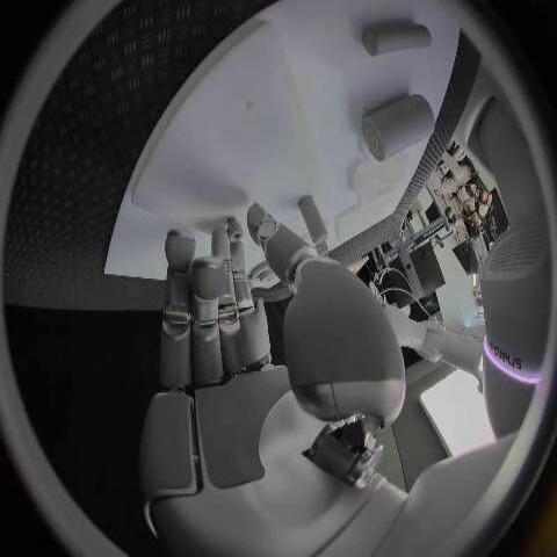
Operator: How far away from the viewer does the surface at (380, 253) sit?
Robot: About 107.3 centimeters
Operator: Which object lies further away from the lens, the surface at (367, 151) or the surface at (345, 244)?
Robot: The surface at (345, 244)
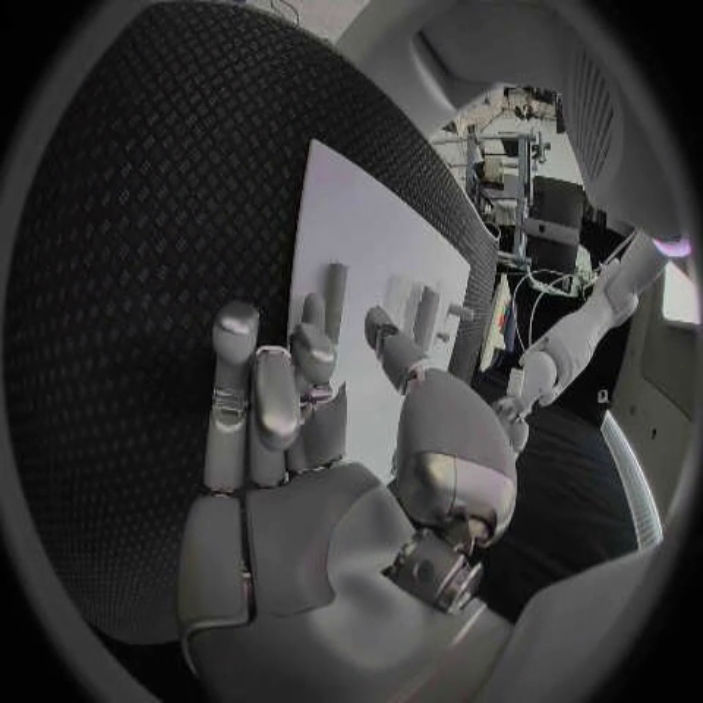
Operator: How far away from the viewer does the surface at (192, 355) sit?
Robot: About 10.4 centimeters
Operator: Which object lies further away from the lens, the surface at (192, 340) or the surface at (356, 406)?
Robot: The surface at (356, 406)
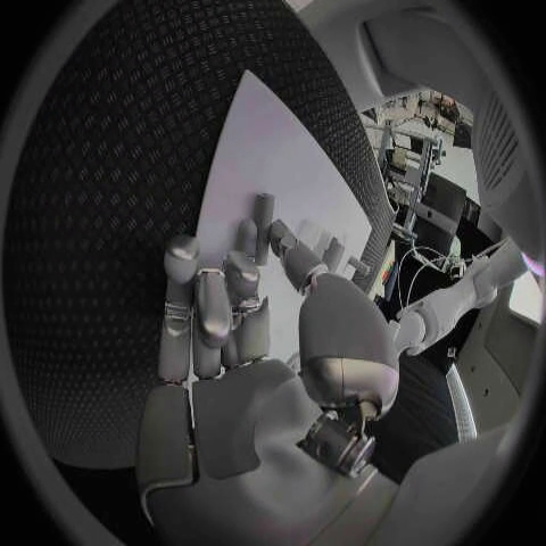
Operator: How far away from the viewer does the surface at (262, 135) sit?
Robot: About 10.0 centimeters
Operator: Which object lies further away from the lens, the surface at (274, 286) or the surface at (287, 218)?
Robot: The surface at (274, 286)
